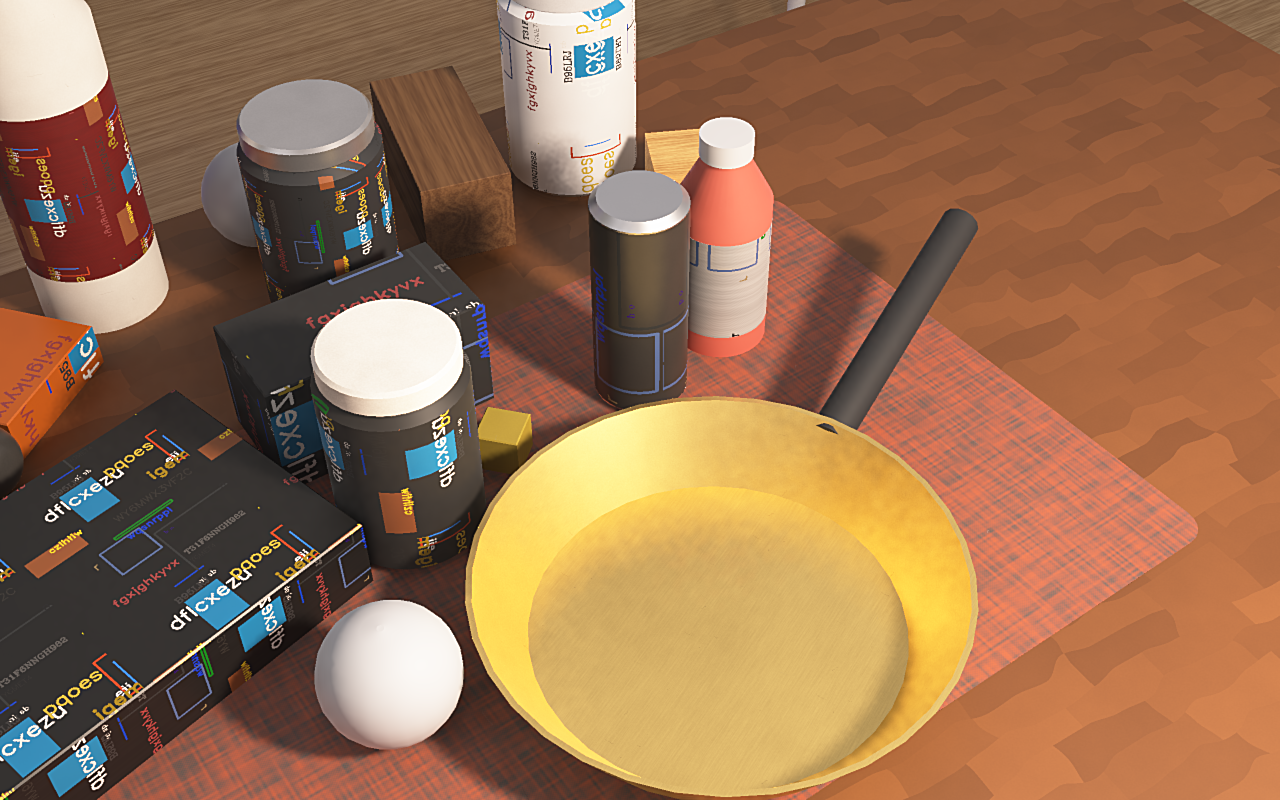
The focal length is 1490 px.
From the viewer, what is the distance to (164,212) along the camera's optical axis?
253.4cm

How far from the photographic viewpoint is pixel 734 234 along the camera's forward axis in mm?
817

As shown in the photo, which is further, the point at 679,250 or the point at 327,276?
the point at 327,276

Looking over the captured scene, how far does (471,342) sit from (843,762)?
1.008ft

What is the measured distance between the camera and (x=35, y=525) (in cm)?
72.9

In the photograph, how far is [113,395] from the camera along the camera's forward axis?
33.82 inches

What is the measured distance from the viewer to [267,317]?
798 millimetres

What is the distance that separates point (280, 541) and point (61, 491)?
0.12 m

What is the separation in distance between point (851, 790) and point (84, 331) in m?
0.50

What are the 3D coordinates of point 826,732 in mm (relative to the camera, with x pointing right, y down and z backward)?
(86, 153, -688)

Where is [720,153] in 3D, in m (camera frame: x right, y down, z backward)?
(0.043, -0.131, -0.796)

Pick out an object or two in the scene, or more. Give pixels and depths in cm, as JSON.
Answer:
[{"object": "can", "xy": [639, 287], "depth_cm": 77.8}, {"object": "pan", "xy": [731, 581], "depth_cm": 75.2}]

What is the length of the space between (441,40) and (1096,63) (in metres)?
2.02

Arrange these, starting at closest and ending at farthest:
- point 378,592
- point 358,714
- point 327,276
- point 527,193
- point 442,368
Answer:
point 358,714
point 442,368
point 378,592
point 327,276
point 527,193

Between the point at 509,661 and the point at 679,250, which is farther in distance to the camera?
the point at 679,250

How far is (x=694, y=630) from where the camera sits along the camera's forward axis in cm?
73.0

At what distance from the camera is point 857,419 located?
2.570 ft

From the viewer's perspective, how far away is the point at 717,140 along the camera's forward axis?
0.80 metres
